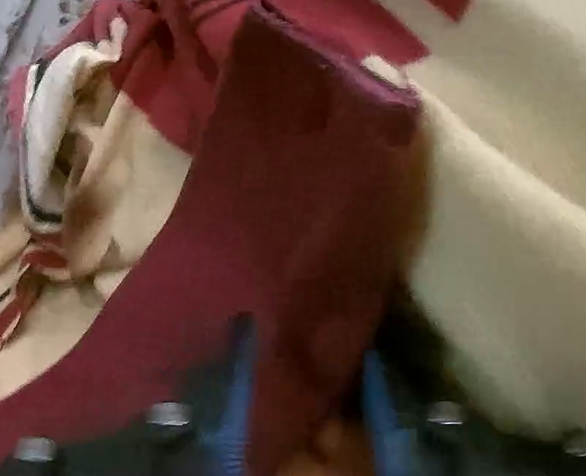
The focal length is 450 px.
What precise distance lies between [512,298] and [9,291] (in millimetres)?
278

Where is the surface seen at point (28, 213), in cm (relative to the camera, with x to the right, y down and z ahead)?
(-14.1, -1.1, 21.2)

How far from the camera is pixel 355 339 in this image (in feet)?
0.35

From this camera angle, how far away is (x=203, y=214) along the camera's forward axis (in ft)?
0.48

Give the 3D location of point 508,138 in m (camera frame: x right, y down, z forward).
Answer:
(0.046, -0.021, 0.086)

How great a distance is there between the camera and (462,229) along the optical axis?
81 mm

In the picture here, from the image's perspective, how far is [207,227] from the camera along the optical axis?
14.4 cm

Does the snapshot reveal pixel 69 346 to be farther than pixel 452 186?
Yes

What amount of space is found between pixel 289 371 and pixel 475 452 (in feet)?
0.20

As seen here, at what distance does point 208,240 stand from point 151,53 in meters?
0.11

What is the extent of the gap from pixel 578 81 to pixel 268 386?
108 millimetres

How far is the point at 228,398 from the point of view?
0.08 metres

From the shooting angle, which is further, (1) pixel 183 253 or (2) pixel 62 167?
(2) pixel 62 167

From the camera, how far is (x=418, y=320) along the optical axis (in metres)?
0.10

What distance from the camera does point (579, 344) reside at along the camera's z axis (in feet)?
0.21

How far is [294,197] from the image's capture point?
0.370 feet

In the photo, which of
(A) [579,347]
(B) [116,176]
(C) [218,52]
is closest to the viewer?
(A) [579,347]

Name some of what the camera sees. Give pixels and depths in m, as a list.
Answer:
- red garment (293,176): 0.113 m
